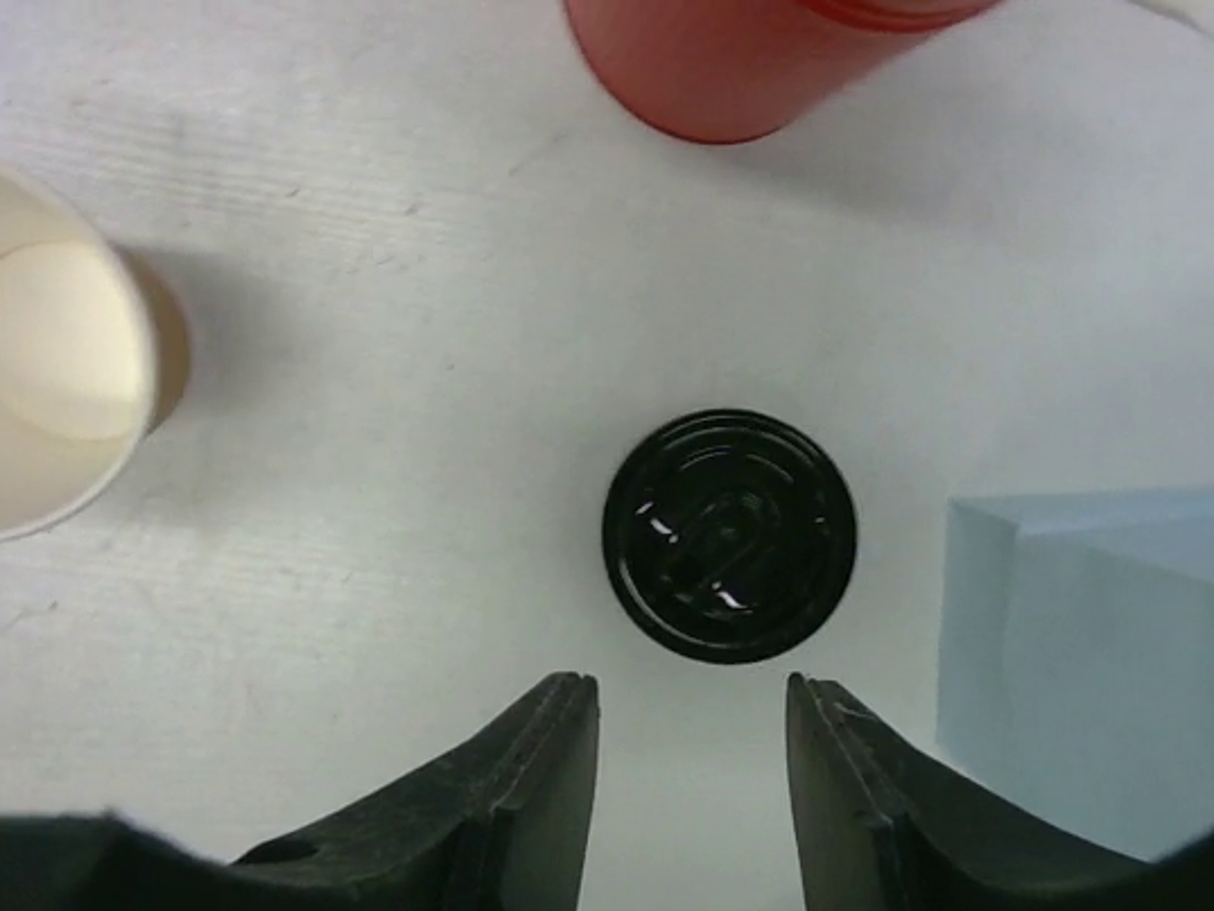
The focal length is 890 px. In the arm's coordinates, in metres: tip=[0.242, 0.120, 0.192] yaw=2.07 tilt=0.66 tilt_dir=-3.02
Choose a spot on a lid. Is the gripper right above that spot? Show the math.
Lid: at (731, 536)
Spot straight below the gripper: (543, 460)
Gap right in the image ~ 0.065 m
Gap up in the image ~ -0.027 m
Image right, in the arm's axes = (cos(yaw), sin(yaw)) = (cos(2.07), sin(2.07)) = (-0.479, 0.878)
Image up, in the arm's axes = (-sin(yaw), cos(yaw)) = (-0.878, -0.479)
Move = gap right * image right + gap up * image up = 0.065 * (-0.479, 0.878) + (-0.027) * (-0.878, -0.479) = (-0.007, 0.070) m
Goal = tip + move = (0.242, 0.120) + (-0.007, 0.070) = (0.235, 0.190) m
Distance to move = sqrt((-0.007)**2 + 0.070**2) = 0.070 m
Lined up (within 0.02 m)? 0.070 >= 0.02, so no
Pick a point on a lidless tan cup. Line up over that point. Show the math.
Lidless tan cup: at (68, 367)
Spot straight below the gripper: (543, 460)
Gap right in the image ~ -0.148 m
Gap up in the image ~ 0.036 m
Image right, in the arm's axes = (cos(yaw), sin(yaw)) = (cos(2.07), sin(2.07)) = (-0.479, 0.878)
Image up, in the arm's axes = (-sin(yaw), cos(yaw)) = (-0.878, -0.479)
Move = gap right * image right + gap up * image up = -0.148 * (-0.479, 0.878) + 0.036 * (-0.878, -0.479) = (0.039, -0.147) m
Goal = tip + move = (0.242, 0.120) + (0.039, -0.147) = (0.281, -0.027) m
Distance to move = sqrt(0.039**2 + (-0.147)**2) = 0.152 m
Lined up before moving (within 0.02 m)? 0.152 >= 0.02, so no
